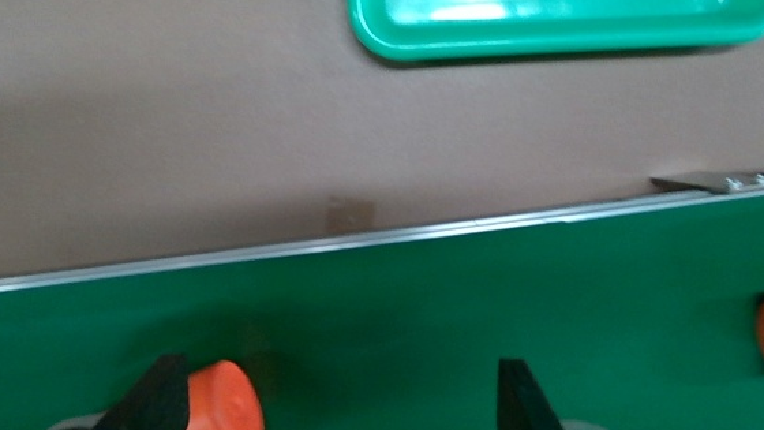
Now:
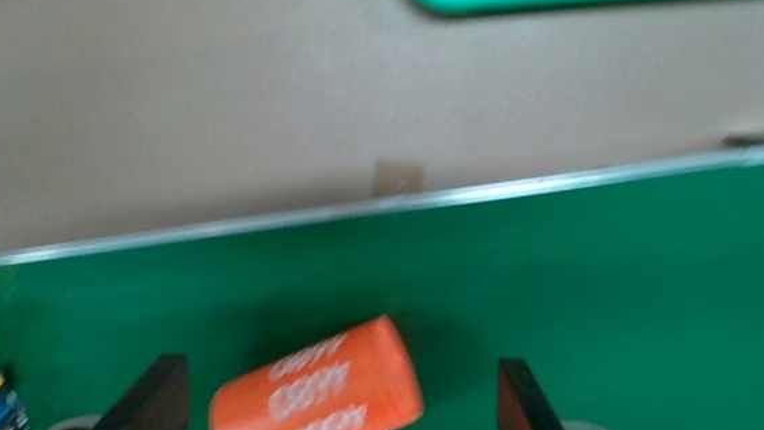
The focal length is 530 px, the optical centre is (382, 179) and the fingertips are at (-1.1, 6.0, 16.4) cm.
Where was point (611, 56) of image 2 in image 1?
[548, 104]
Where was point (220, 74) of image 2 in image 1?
[183, 112]
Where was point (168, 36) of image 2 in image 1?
[134, 75]
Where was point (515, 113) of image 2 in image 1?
[460, 155]
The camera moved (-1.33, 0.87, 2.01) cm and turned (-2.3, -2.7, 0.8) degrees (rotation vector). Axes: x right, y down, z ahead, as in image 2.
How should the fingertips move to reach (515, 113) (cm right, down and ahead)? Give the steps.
In image 1: (460, 155)
Lens distortion: small
Corrected for the turn = (460, 155) rotated by (2.3, 2.7, -0.8) degrees = (485, 132)
Parallax in x = 485 - 515 = -30 px
Pixels from centre = 485 - 382 = 103 px
Depth = (focal length * move right - pixels from centre * move ahead) / parallax = (530 * (-1.33) - 103 * 2.01) / (-30) = (-704.9 - 207.03) / (-30) = -911.93 / (-30) = 30.4 cm
Right of the camera = (x - centre x) * depth / focal length = (515 - 382) * 30.4 / 530 = 7.6 cm
Down from the camera = (y - centre y) * depth / focal length = (113 - 179) * 30.4 / 530 = -3.8 cm
From the fingertips = (right, down, depth) - fingertips = (7.6, -3.8, 30.4) - (-1.1, 6.0, 16.4) = (8.7, -9.8, 14.0) cm
Between the fingers? no
